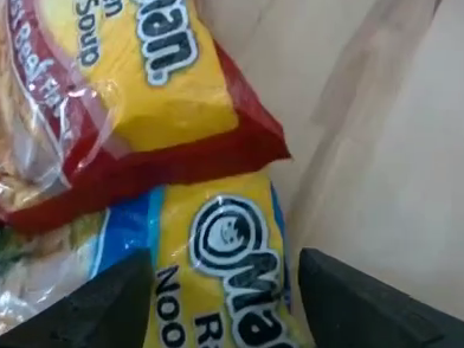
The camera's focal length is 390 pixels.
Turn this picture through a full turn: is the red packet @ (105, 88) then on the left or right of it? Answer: Left.
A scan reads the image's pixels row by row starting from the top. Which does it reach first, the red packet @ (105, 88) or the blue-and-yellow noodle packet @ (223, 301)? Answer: The red packet.
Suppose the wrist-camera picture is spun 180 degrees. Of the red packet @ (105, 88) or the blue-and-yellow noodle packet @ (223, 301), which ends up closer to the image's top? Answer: The blue-and-yellow noodle packet.
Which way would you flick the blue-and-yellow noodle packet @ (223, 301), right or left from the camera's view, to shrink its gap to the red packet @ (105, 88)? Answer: Left.
